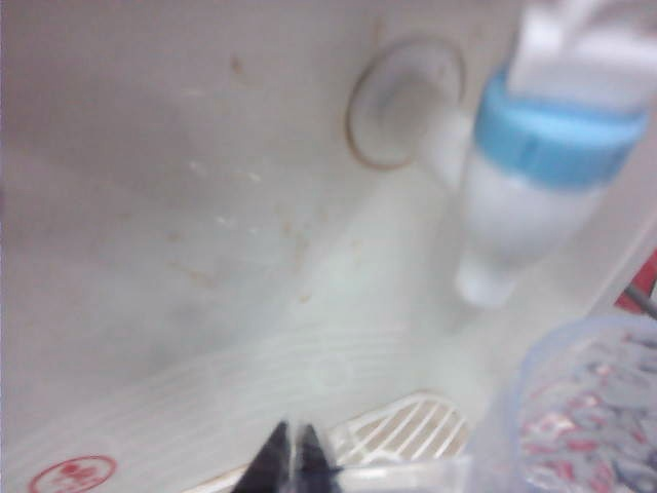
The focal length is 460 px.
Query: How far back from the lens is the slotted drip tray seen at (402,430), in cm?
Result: 23.3cm
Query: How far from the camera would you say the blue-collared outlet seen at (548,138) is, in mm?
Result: 65mm
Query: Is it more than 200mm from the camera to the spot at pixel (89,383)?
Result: no
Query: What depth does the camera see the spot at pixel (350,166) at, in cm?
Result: 12.0cm
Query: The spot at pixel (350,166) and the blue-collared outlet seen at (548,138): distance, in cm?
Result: 6.1cm
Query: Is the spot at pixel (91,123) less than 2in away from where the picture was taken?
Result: no
